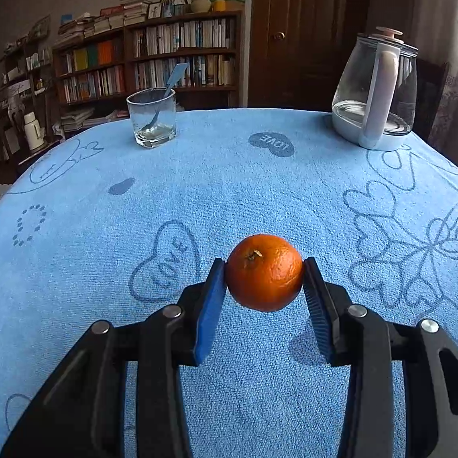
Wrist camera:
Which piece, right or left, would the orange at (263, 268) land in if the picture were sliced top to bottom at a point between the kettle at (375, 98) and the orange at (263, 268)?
left

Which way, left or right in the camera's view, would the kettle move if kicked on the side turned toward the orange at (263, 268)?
right

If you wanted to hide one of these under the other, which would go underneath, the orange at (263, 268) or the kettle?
the orange

